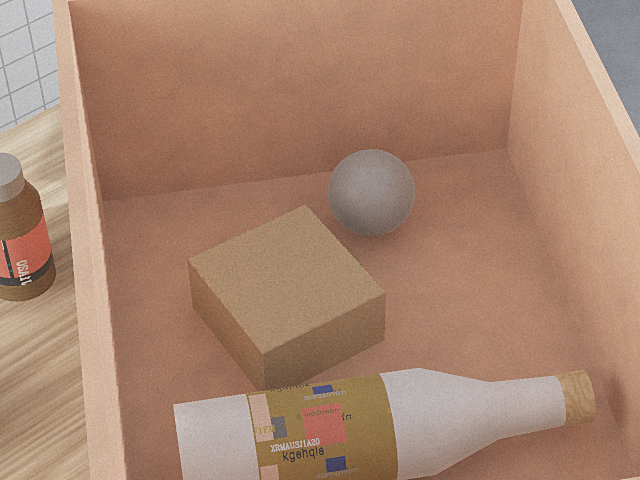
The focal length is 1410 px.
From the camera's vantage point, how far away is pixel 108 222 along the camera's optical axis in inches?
37.07

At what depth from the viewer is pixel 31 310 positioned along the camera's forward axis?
2.929ft

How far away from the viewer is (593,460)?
806 mm

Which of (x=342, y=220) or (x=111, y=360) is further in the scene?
(x=342, y=220)

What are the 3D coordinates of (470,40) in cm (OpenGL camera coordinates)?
(9.7, 12.9, -91.1)

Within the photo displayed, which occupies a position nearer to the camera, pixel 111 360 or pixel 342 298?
pixel 111 360

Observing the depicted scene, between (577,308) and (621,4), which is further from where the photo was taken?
(621,4)

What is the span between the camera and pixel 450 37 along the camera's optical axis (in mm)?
907

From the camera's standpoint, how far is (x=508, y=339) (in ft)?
2.848

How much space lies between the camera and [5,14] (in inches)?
50.88

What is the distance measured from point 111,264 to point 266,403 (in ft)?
0.655

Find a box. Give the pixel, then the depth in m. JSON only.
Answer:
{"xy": [287, 300], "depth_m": 0.831}

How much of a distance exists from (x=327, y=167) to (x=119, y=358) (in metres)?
0.207

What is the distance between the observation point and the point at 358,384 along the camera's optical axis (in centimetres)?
77.3

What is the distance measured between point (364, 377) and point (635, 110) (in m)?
1.448

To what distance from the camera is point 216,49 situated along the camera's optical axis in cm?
88.0

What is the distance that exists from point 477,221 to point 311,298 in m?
0.159

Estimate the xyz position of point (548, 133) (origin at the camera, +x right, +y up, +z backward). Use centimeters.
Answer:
(14.2, 6.6, -88.0)
